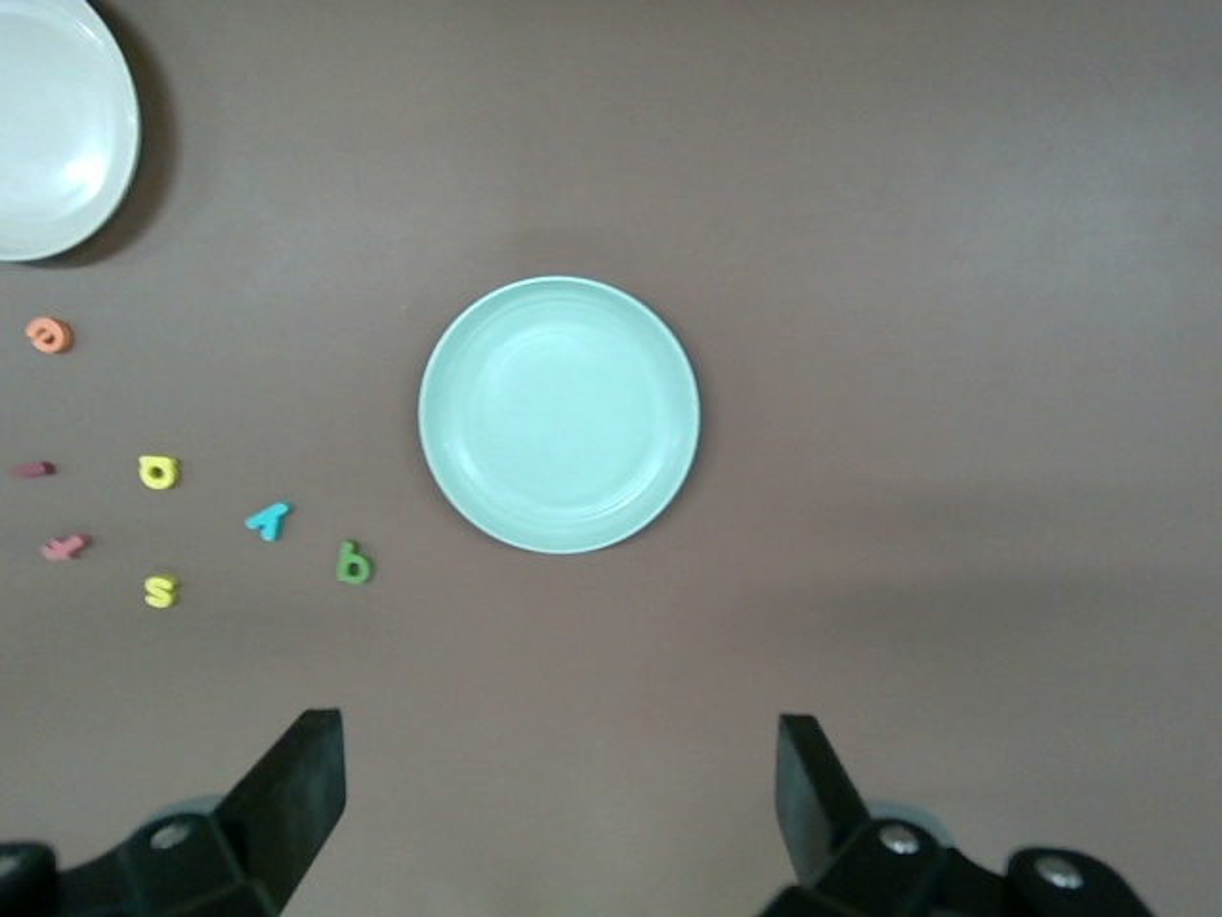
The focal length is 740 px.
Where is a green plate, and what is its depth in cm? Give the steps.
Location: (558, 413)
Opposite edges: (419, 414), (699, 414)
Size in pixels = 699 − 419 = 280 px
Actual size ≈ 20.0 cm
Distance = focal length × actual size ÷ size in pixels = 740 × 20.0 ÷ 280 = 52.9 cm
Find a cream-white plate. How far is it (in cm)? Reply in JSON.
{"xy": [48, 115], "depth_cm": 52.2}
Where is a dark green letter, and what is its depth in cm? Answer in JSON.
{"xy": [354, 562], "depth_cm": 57.2}
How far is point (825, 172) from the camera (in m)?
0.52
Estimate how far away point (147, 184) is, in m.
0.53
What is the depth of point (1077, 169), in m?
0.51
